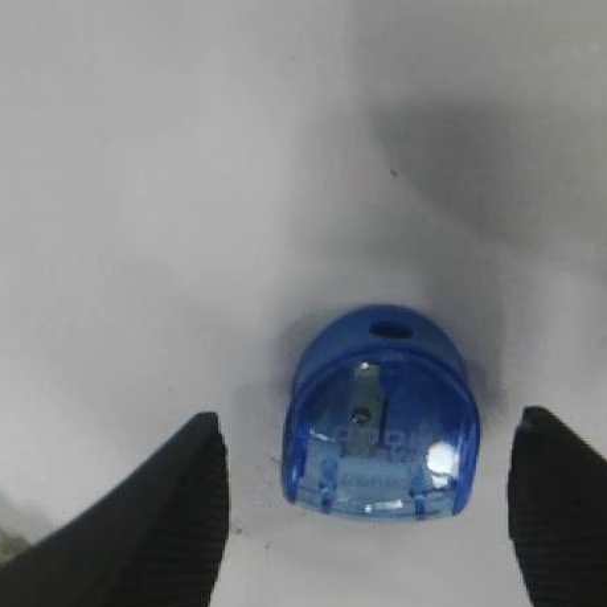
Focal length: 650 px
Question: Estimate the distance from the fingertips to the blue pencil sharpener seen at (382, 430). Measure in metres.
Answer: 0.004 metres away.

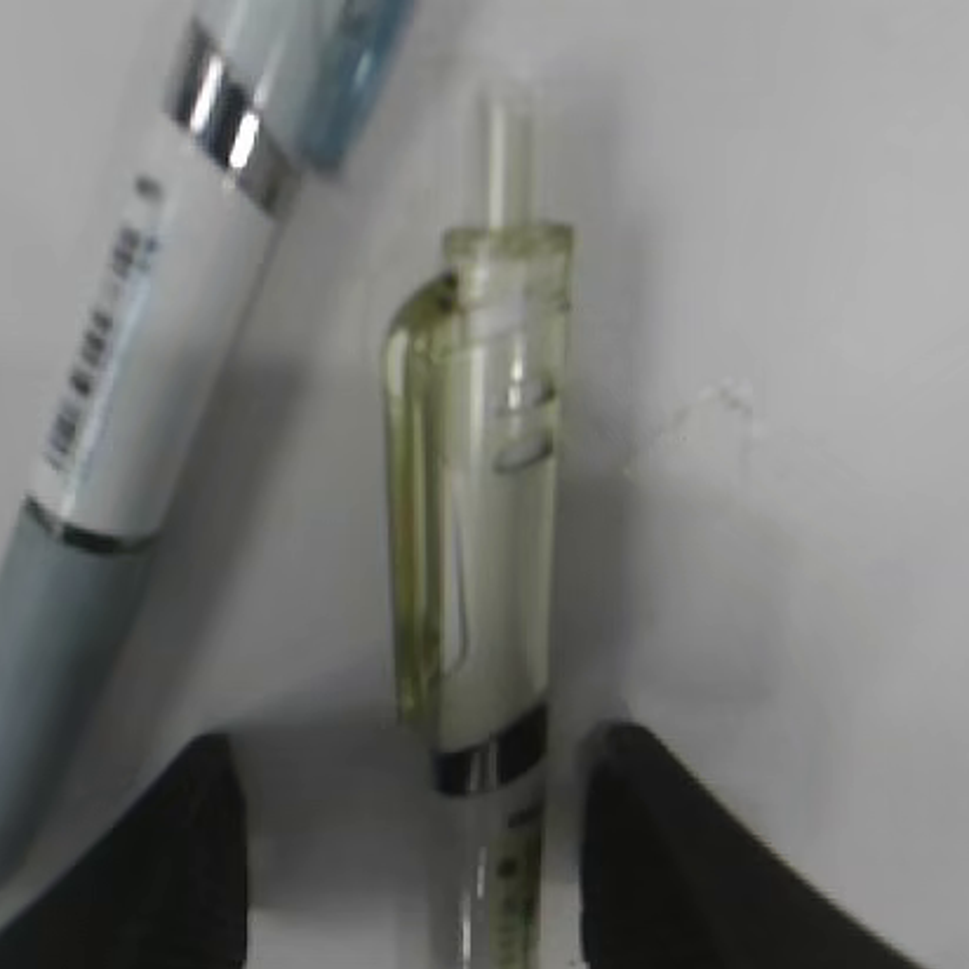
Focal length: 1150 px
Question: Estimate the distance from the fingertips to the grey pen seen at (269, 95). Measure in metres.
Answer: 0.068 metres away.

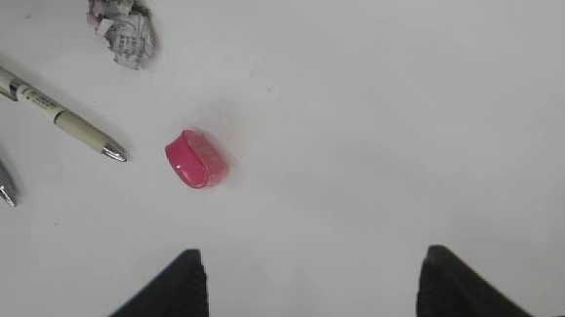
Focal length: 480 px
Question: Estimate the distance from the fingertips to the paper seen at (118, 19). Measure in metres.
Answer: 0.257 metres away.

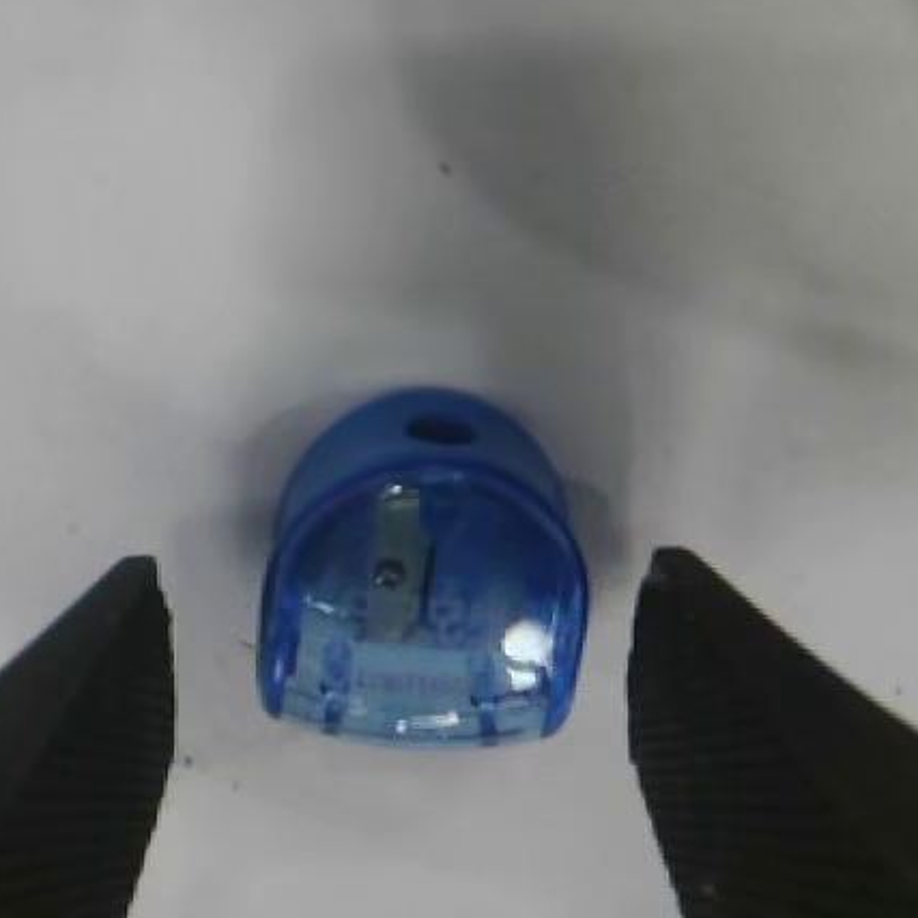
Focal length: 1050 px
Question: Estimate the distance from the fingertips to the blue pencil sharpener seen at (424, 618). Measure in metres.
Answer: 0.005 metres away.

